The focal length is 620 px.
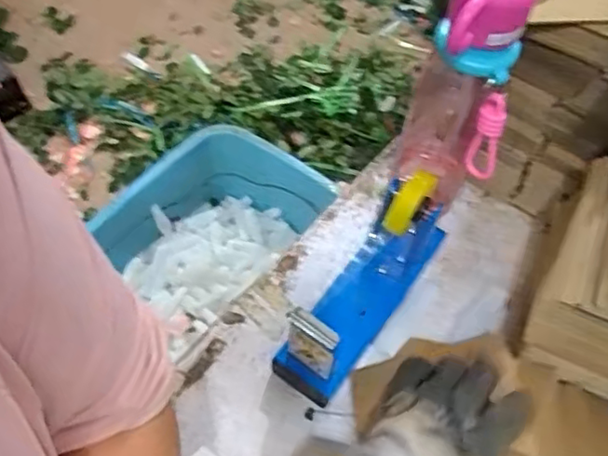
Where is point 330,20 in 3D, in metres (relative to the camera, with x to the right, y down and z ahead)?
(0.092, -0.731, 2.193)

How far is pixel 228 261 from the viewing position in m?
1.28

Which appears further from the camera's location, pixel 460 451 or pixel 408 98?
pixel 408 98

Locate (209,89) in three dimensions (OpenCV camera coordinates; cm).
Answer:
(-28.3, -41.2, 186.3)

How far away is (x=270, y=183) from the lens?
1.33 meters

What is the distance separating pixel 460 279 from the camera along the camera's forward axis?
612 millimetres

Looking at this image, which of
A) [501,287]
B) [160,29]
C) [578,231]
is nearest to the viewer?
[578,231]

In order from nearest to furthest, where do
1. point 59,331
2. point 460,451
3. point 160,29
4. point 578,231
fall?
point 59,331 → point 460,451 → point 578,231 → point 160,29

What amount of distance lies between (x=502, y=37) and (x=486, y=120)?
6.9 cm

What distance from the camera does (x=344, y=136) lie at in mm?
1653

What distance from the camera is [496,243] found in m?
0.64

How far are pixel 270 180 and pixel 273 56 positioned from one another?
2.777ft

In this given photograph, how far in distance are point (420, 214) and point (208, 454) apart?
0.26 m

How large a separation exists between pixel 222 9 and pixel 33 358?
2.06m

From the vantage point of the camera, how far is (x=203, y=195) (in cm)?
137.7

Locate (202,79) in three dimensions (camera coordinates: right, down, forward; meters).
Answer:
(-0.310, -0.453, 1.911)

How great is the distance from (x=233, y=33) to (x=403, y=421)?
1879 millimetres

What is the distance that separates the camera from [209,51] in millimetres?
2036

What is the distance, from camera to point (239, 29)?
212.3 centimetres

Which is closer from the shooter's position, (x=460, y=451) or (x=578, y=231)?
(x=460, y=451)

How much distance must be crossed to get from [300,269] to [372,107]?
4.320 feet

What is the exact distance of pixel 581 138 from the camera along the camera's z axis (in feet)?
1.85

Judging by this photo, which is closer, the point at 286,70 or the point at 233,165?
the point at 233,165
